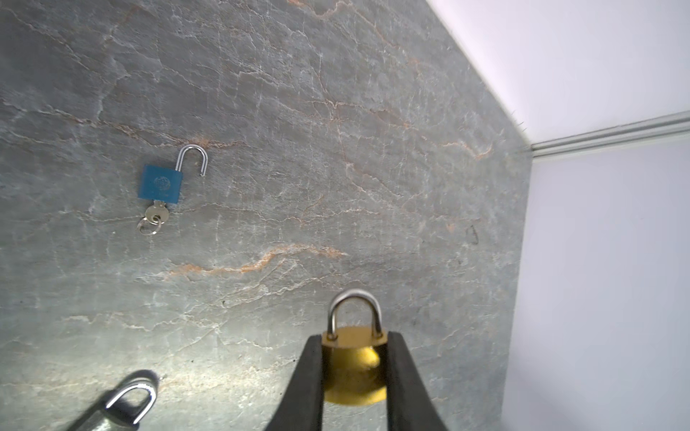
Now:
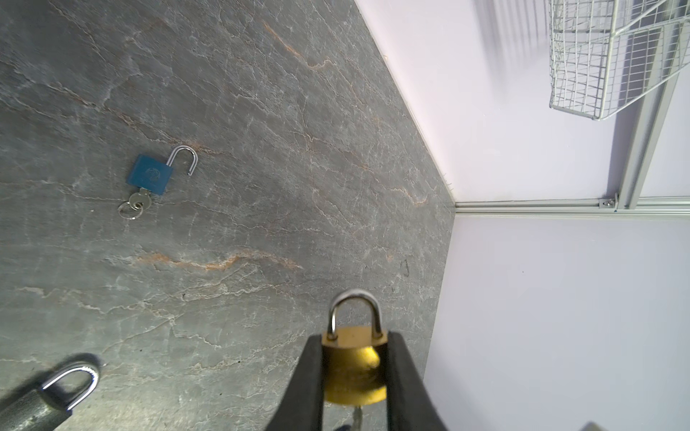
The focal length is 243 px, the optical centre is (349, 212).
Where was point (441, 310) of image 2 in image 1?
[524, 276]
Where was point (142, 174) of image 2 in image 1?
[151, 185]
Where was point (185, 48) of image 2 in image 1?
[170, 32]
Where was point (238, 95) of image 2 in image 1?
[239, 73]
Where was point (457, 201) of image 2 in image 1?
[533, 143]
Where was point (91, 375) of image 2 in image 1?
[148, 391]
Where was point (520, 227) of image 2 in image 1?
[634, 159]
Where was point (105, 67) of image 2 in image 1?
[90, 77]
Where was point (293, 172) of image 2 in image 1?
[319, 149]
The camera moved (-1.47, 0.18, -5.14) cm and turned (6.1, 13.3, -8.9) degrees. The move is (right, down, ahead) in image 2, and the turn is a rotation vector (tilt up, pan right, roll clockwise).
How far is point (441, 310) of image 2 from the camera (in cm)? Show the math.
In image 1: (524, 276)
Lens distortion: small
Without the rotation = (524, 276) rotated by (-6.1, -13.3, 8.9) degrees = (442, 315)
Shift in y = 315 - 310 = 5 px, too small to triangulate
Depth by eye ≈ 70.6 cm
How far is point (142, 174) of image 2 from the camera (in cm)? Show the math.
In image 1: (151, 185)
Lens distortion: small
Without the rotation = (151, 185) rotated by (-6.1, -13.3, 8.9) degrees = (44, 164)
Shift in x = 44 - 142 = -98 px
Pixels from centre = 44 - 349 = -305 px
Depth = (focal length × move right - pixels from centre × move ahead) / shift = (243 × (-1.47) - (-305) × (-5.14)) / (-98) = (-357.21 - 1567.7) / (-98) = -1924.91 / (-98) = 19.6 cm
